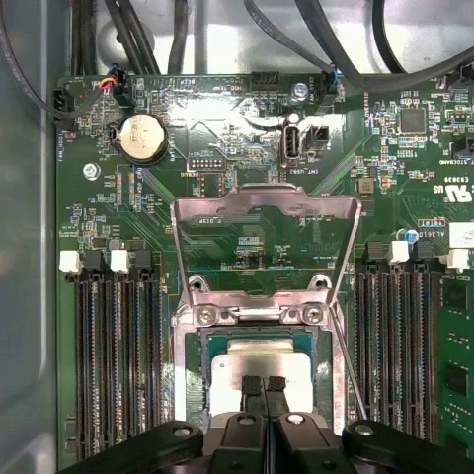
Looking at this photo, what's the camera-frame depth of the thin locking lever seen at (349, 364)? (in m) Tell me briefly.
Its depth is about 0.174 metres.
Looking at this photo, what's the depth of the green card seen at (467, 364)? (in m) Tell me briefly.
Its depth is about 0.153 metres.
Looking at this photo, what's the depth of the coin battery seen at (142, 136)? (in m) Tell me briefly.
Its depth is about 0.171 metres.
